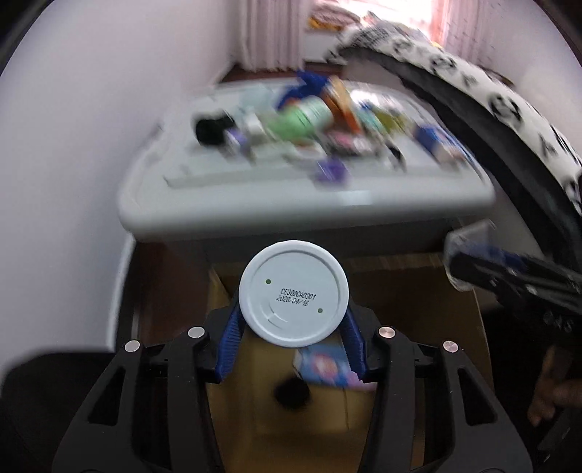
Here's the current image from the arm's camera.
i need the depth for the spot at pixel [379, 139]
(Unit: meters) 0.345 m
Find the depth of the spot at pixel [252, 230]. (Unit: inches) 9.5 in
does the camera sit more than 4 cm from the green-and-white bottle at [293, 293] yes
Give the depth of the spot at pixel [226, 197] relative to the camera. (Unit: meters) 0.259 m
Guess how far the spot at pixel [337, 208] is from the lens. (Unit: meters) 0.252 m
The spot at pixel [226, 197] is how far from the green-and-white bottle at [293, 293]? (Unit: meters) 0.197 m
